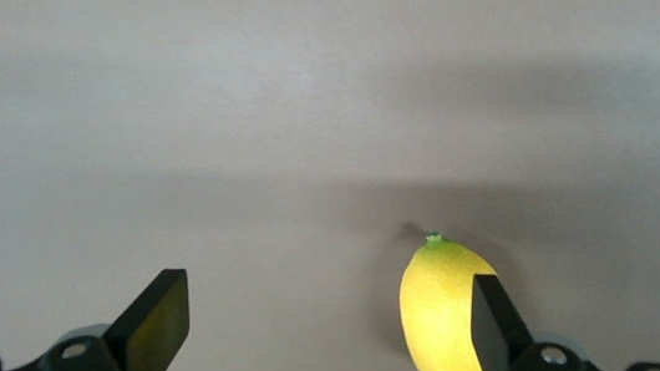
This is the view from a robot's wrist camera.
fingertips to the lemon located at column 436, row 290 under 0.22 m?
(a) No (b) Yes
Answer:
(b) Yes
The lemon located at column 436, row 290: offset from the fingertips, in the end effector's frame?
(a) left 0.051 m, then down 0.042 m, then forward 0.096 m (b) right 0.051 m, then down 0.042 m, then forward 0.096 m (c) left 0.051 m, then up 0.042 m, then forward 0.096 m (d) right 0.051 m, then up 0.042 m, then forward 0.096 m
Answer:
(b) right 0.051 m, then down 0.042 m, then forward 0.096 m
